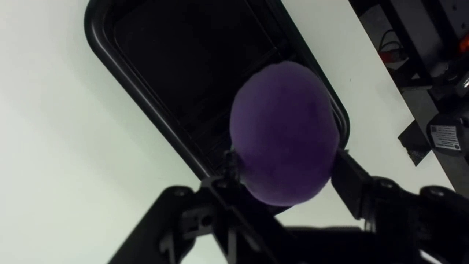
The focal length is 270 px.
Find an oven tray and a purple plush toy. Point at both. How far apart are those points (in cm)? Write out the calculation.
Oven tray: at (187, 55), depth ~ 24.2 cm
Purple plush toy: at (284, 128), depth ~ 15.0 cm
Gap across the image ~ 9.8 cm
Depth gap = 24.2 - 15.0 = 9.2 cm
Straight-line distance = sqrt(gap across the image**2 + depth gap**2) = sqrt(9.8**2 + 9.2**2) = 13.4 cm
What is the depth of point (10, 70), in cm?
21.1
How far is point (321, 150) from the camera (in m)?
0.152
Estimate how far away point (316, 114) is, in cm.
15.0
